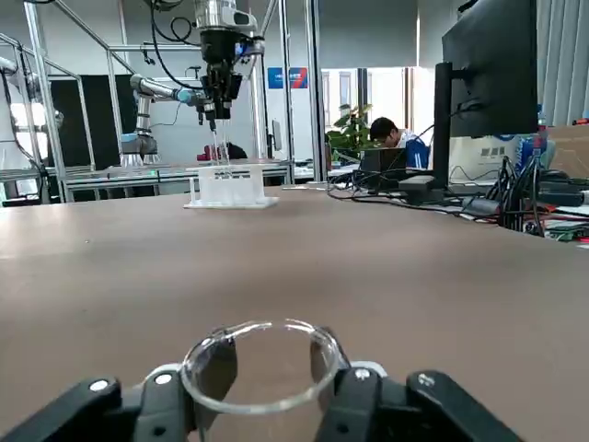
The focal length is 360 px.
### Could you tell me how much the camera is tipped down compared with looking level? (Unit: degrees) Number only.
11

